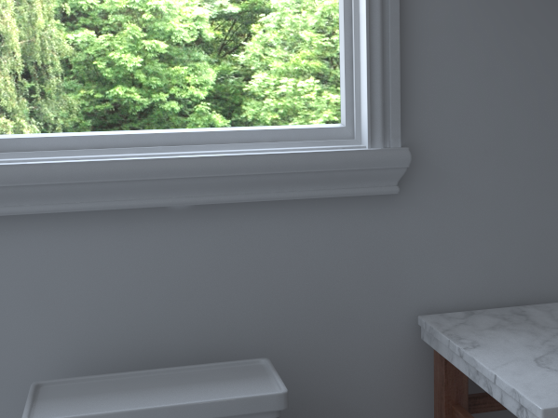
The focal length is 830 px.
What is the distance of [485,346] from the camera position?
1553 millimetres

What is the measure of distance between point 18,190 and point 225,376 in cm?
52

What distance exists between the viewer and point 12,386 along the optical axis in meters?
1.64

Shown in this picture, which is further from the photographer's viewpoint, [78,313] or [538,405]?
[78,313]

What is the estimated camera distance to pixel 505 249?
71.2 inches

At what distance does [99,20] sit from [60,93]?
1372 millimetres

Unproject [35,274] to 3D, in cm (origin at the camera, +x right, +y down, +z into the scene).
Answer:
(-46, 12, 162)

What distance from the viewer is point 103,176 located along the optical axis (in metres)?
1.57

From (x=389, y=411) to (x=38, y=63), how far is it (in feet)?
41.5

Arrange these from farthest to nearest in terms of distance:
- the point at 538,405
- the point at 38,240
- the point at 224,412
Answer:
the point at 38,240 > the point at 224,412 > the point at 538,405

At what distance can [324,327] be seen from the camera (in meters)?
1.75

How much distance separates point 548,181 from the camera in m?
1.81

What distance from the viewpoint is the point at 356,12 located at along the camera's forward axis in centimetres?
169

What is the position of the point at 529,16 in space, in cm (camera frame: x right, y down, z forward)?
(54, -42, 174)

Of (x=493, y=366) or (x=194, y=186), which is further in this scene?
(x=194, y=186)

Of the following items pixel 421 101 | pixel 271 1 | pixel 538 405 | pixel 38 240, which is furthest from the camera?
pixel 271 1

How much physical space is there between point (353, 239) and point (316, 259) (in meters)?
0.09

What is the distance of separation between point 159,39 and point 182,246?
1256 cm

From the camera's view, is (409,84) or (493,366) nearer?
(493,366)

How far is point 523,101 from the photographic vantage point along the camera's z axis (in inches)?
69.6

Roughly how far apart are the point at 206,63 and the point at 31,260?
1253cm

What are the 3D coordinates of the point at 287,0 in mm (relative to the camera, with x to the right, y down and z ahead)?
(143, -3537, 13916)

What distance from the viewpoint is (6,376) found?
1.64m
